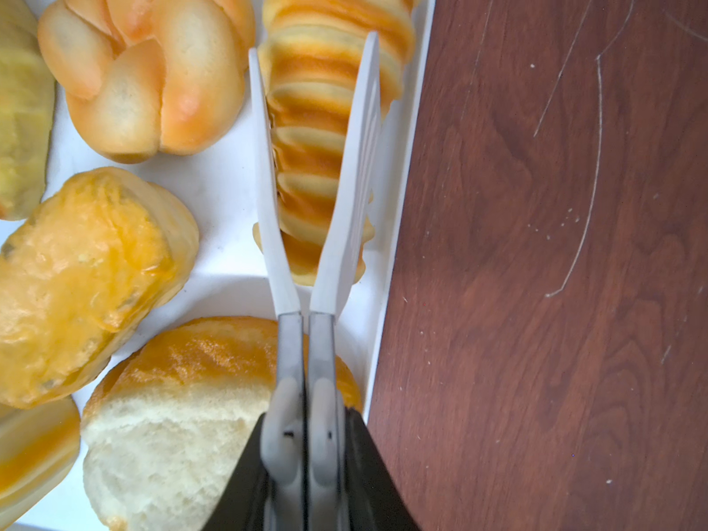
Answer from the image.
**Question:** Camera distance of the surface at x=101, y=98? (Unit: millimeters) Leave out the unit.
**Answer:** 109

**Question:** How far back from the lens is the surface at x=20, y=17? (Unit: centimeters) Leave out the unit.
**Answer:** 11.3

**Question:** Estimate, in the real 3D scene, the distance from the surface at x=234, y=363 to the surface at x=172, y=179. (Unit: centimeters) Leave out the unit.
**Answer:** 9.6

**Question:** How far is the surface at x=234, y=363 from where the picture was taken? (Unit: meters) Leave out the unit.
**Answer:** 0.121

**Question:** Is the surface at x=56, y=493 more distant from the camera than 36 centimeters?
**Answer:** no

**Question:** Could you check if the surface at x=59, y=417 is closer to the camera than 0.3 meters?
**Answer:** yes

